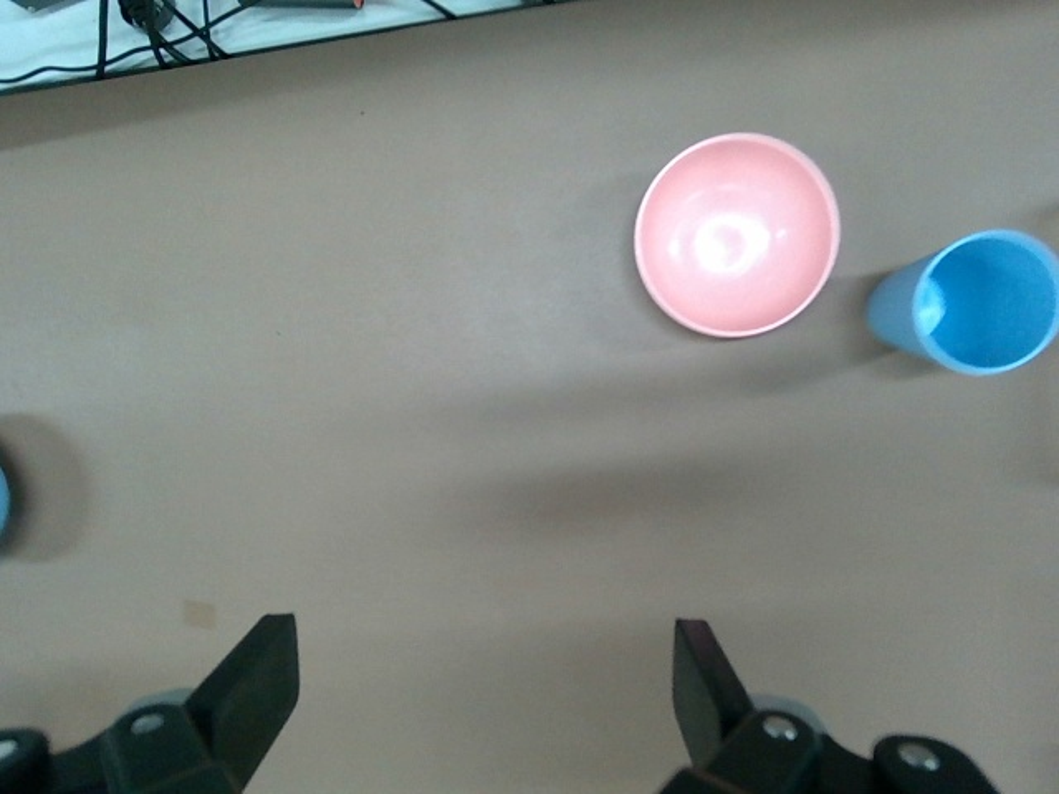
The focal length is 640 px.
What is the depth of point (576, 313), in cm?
51.1
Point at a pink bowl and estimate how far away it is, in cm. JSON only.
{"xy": [737, 222], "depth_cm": 47.8}
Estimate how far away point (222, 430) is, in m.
0.549
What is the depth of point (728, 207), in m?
0.476
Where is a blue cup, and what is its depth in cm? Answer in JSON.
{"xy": [972, 306], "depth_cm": 44.3}
